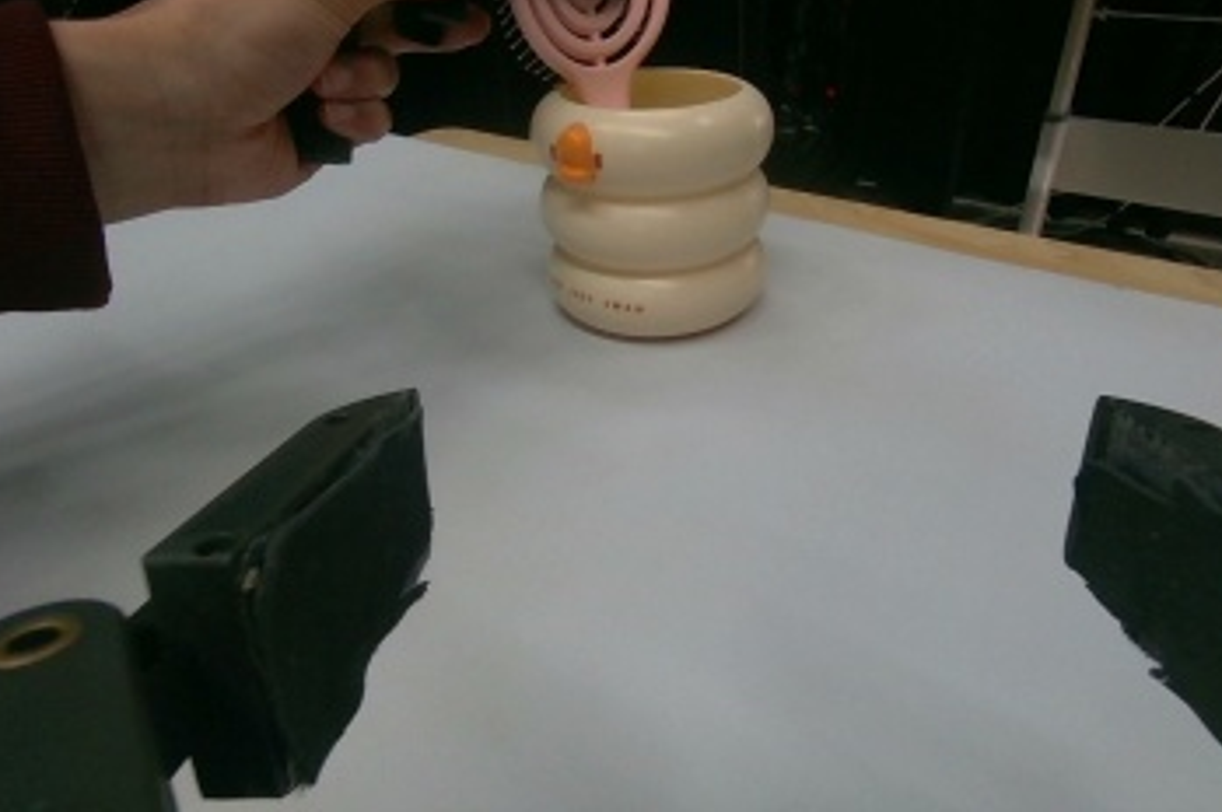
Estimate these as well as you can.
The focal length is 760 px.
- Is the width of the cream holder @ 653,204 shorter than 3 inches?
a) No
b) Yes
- a)
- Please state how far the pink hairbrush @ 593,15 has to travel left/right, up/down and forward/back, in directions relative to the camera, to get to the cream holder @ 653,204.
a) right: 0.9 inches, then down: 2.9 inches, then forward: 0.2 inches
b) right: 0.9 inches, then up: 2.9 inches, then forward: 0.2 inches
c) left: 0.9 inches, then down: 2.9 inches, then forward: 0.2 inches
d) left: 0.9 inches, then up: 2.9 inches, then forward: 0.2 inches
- a)
